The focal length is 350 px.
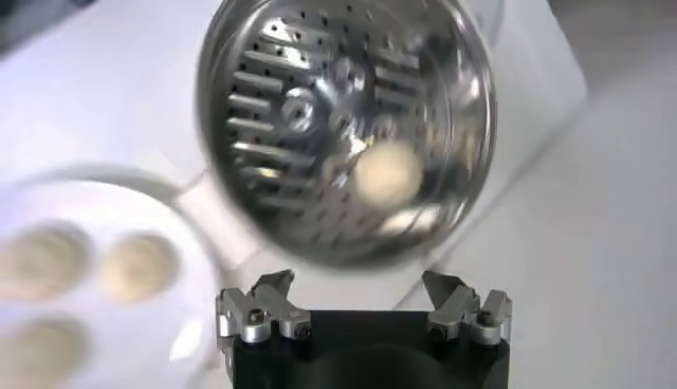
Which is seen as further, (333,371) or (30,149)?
(30,149)

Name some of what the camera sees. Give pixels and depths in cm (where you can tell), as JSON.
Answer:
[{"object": "pale blob", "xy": [386, 172]}, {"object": "steel basket", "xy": [349, 127], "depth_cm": 41.1}]

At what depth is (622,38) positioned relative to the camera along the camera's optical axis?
23.58 inches

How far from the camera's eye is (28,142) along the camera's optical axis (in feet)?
1.366

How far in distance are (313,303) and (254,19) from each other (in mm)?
383

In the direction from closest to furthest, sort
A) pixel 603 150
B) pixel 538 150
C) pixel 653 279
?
pixel 653 279 < pixel 603 150 < pixel 538 150

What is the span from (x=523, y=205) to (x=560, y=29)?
1.347ft

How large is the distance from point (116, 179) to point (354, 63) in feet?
1.105

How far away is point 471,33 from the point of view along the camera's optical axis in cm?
38.5

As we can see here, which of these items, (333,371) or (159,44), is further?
(159,44)

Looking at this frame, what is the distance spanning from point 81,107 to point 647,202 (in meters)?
0.694

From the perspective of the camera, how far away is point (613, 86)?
53.9cm

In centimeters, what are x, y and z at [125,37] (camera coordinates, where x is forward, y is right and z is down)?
(44.7, -28.3, -20.7)

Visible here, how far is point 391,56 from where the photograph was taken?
419mm

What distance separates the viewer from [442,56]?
410 millimetres

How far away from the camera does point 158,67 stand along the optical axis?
1.507 ft

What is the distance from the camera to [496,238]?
0.537 metres

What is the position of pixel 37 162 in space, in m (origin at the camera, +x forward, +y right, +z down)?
(0.418, -0.371, -0.041)
